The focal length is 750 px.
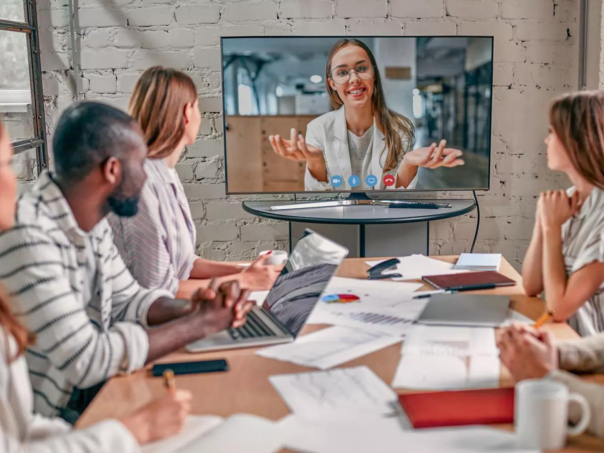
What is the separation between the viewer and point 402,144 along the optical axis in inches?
134

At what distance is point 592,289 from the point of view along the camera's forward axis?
1658mm

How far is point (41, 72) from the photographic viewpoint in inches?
142

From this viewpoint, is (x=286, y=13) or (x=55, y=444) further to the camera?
(x=286, y=13)

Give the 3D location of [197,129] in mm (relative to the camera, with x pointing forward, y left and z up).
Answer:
(2224, 304, 285)

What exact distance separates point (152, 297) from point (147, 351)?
14.2 inches

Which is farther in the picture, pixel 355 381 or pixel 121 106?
pixel 121 106

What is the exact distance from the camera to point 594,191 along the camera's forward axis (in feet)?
5.85

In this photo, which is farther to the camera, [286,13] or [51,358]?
[286,13]

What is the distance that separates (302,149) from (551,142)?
5.71ft

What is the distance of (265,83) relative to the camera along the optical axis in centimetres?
336

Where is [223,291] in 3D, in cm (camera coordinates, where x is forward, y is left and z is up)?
(154, 16, -13)

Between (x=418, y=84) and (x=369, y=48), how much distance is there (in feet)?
0.89

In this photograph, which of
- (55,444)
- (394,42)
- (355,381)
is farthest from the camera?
(394,42)

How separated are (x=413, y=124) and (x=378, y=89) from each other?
23 centimetres

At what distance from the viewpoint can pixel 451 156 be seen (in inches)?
136

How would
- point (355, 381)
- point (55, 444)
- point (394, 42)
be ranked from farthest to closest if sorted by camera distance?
point (394, 42) > point (355, 381) > point (55, 444)

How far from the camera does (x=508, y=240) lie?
3.69 metres

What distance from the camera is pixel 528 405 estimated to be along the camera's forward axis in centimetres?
100

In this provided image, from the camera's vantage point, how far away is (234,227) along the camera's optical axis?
3.72 m

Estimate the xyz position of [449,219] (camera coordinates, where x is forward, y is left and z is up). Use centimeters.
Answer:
(368, -73, 3)

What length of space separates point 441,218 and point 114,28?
174 centimetres

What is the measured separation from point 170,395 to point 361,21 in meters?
2.69
